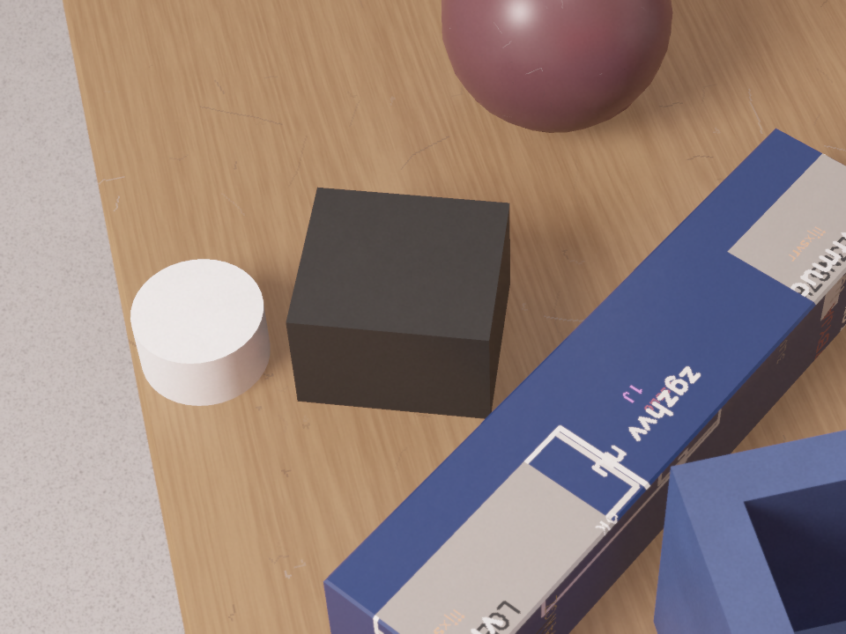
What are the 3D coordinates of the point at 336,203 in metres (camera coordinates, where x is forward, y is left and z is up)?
(0.578, 0.025, 0.033)

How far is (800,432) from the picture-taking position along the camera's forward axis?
1.863 ft

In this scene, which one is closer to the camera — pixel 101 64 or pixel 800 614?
pixel 800 614

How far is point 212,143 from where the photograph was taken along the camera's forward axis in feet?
2.123

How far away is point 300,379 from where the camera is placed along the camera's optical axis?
1.878 ft

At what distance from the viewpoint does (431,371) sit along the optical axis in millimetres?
560

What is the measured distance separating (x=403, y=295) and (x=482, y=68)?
0.089 metres

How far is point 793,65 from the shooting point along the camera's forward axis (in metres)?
0.659

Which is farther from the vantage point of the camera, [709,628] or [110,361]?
[110,361]

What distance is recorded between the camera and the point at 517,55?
1.953 ft

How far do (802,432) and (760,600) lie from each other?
4.99 inches

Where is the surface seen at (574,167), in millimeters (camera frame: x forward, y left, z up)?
(635, -49, 48)

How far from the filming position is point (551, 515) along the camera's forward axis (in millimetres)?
514

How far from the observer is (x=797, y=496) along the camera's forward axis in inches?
18.49

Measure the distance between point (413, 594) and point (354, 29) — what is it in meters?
0.246
